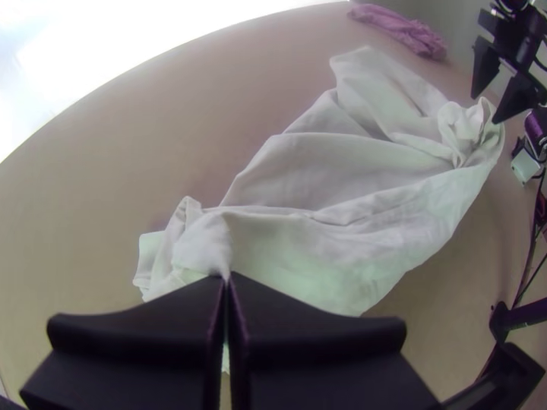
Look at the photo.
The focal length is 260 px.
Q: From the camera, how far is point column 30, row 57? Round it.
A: 34cm
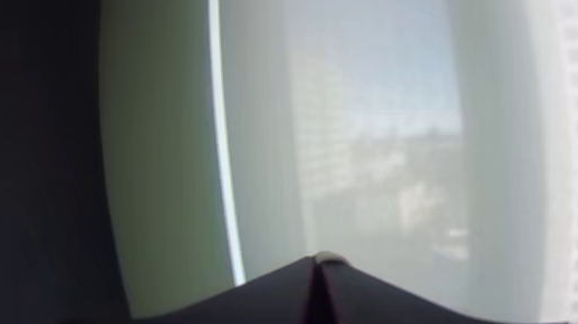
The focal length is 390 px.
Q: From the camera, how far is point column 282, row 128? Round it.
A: 74cm
